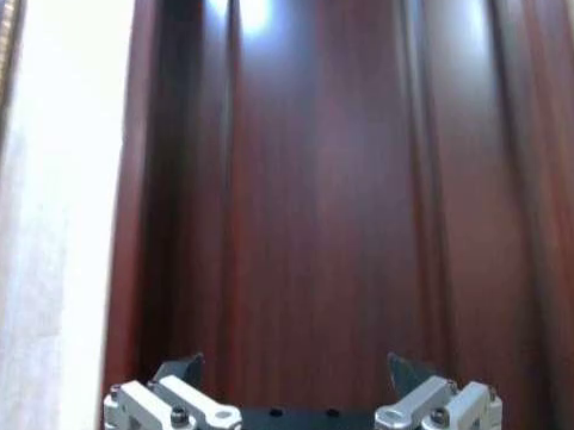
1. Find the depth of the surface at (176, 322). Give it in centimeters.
Around 82.0 cm.
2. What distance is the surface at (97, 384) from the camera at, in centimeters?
Around 75.5 cm.
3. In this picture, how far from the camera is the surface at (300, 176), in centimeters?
Around 76.5 cm.
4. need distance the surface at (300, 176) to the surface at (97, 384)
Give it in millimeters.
Around 512 mm.
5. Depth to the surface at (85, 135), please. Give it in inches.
Around 38.0 in.
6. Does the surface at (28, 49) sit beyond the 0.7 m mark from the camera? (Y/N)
Y.
